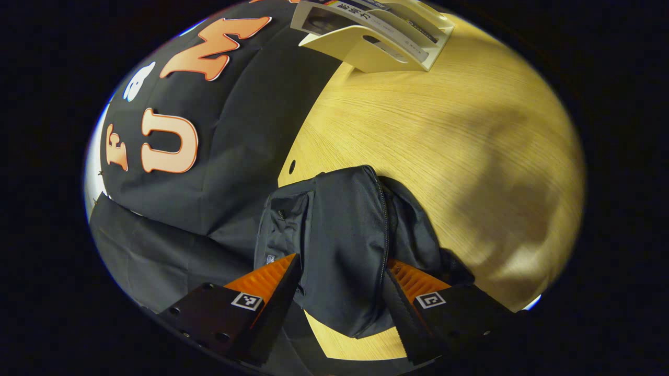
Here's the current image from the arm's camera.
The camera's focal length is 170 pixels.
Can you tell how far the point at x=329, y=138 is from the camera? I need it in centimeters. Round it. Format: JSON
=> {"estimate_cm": 42}
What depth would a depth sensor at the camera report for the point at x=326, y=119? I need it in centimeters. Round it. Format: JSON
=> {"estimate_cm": 48}
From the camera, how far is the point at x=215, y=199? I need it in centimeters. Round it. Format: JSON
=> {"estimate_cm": 73}
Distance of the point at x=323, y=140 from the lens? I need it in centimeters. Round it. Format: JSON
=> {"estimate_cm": 45}
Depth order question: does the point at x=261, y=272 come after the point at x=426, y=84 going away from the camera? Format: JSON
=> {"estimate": false}
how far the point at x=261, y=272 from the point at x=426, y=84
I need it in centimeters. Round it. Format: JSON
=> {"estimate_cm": 34}
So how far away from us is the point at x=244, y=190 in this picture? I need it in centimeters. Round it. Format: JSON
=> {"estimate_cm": 80}
